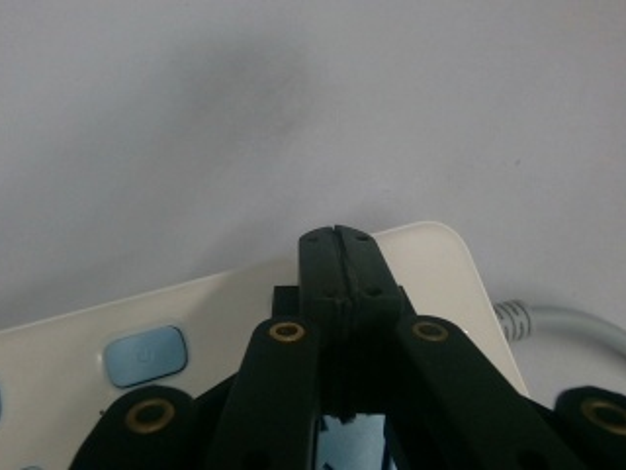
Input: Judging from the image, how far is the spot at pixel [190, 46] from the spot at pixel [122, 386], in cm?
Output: About 12.8 centimeters apart.
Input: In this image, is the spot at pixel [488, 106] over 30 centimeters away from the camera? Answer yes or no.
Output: no
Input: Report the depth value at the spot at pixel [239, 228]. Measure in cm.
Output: 14.4 centimeters.
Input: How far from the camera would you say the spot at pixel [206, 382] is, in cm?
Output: 10.0 centimeters or so.
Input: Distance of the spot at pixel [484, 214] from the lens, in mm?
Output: It's 163 millimeters away.
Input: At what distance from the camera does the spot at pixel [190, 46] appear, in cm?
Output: I'd say 16.3 centimeters.
